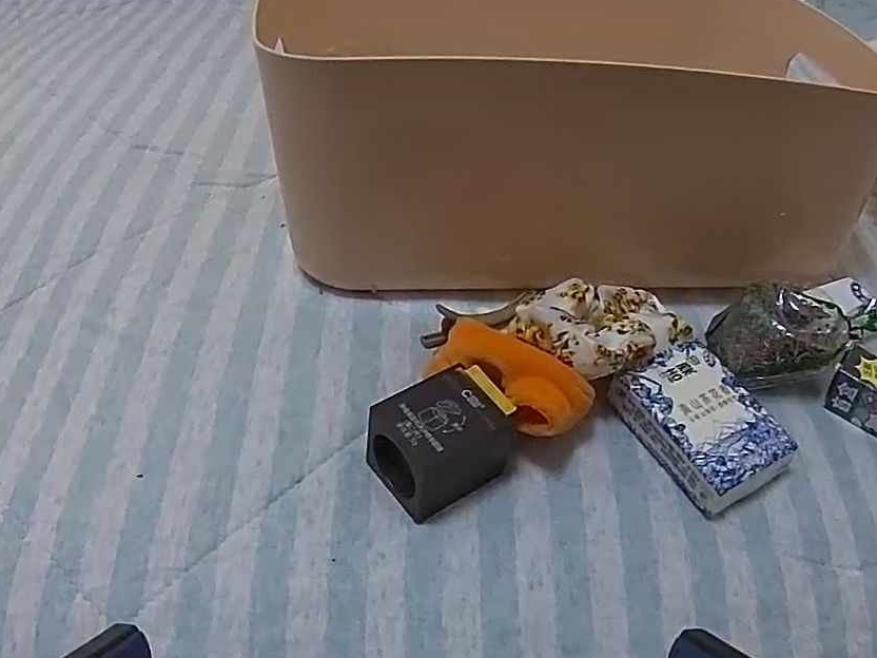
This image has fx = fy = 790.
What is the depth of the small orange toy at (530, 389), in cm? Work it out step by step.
Actual size ≈ 5.5 cm
Endpoints: (447, 340), (580, 419)
Apparent size = √((580 - 447)² + (419 - 340)²) = 155 px
Distance from the camera = focal length × actual size / apparent size = 790 × 5.5 / 155 = 28.0 cm
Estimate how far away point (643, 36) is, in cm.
42.0
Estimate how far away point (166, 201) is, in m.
0.388
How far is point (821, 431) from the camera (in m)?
0.299
